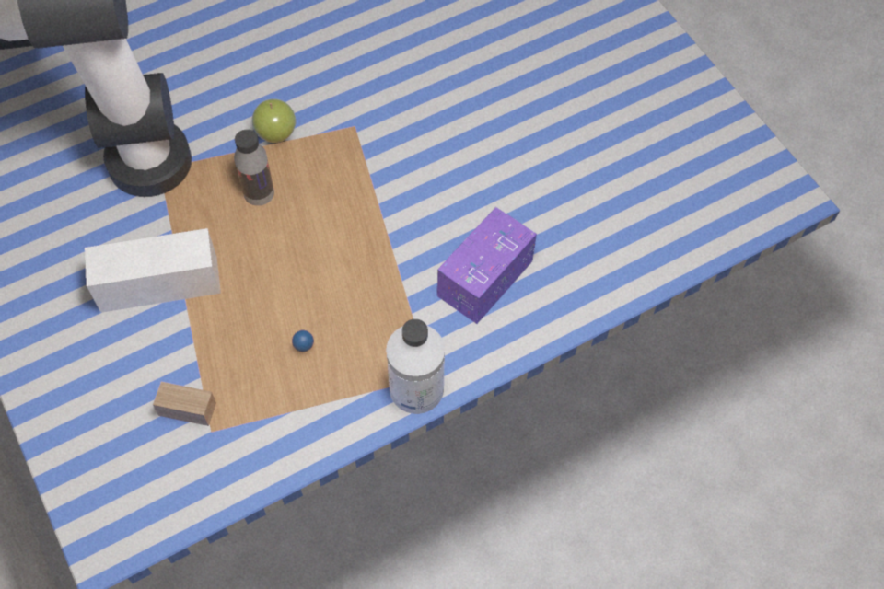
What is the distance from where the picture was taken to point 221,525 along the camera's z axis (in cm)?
136.2

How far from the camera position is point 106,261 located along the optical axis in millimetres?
1454

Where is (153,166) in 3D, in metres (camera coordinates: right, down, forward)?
(-0.396, -0.176, 1.567)

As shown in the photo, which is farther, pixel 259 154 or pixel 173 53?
pixel 173 53

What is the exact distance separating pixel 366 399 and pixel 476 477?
69.4cm

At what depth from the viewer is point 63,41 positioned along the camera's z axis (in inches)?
48.38

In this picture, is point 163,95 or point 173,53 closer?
point 163,95

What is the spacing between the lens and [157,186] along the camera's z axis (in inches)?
61.65

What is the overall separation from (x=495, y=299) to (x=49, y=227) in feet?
2.031

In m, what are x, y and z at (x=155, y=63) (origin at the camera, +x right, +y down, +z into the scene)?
(-0.428, -0.344, 1.703)

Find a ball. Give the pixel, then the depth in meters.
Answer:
(302, 340), 1.451 meters

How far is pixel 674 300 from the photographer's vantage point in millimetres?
1533

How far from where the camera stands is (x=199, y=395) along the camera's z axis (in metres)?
1.405

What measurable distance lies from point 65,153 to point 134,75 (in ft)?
0.961

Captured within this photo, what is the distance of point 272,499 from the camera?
137.8 cm

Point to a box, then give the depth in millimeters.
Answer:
[485, 265], 1454 millimeters

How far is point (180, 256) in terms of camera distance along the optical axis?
1459 millimetres

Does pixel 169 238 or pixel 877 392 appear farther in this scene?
pixel 877 392

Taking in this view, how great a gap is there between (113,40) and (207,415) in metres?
0.459
